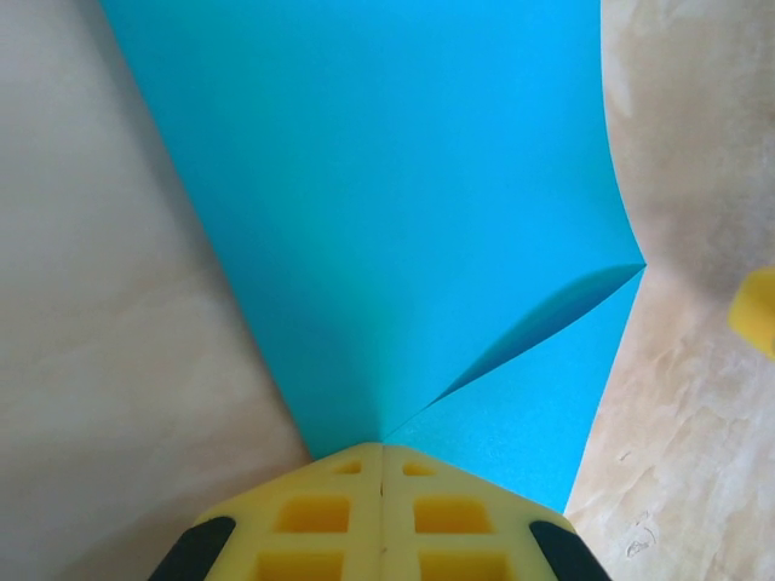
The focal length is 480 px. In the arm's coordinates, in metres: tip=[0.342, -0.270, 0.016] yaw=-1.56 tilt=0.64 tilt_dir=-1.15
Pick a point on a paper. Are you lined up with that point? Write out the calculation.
Paper: at (394, 166)
Where the gripper would land if it went straight down: (375, 461)
Offset right in the image ≈ 0.003 m
Offset up in the image ≈ 0.058 m
Image right, in the arm's axes = (cos(yaw), sin(yaw)) = (cos(-1.56), sin(-1.56)) = (0.011, -1.000)
Image up, in the arm's axes = (-sin(yaw), cos(yaw)) = (1.000, 0.011)
Move = offset right × image right + offset up × image up = 0.003 × (0.011, -1.000) + 0.058 × (1.000, 0.011) = (0.058, -0.002) m
Target = tip + move = (0.342, -0.270) + (0.058, -0.002) = (0.400, -0.272) m
Length of the move = √(0.058² + (-0.002)²) = 0.058 m
Lined up (within 0.02 m)? 0.058 ≥ 0.02, so no
